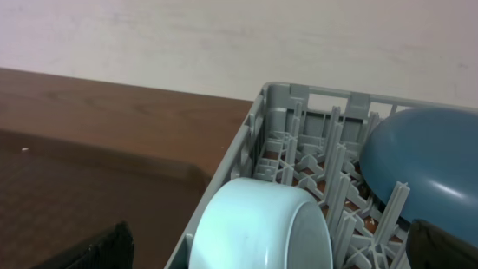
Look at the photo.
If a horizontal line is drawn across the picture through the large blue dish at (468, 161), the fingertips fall below it.
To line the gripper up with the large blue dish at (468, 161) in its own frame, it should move 198 mm right and 59 mm down.
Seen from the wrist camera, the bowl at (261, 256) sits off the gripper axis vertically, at 42 mm down.
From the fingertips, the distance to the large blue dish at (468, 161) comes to 267 mm.
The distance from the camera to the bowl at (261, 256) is 143 mm.
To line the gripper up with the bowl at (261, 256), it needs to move 1 mm left.
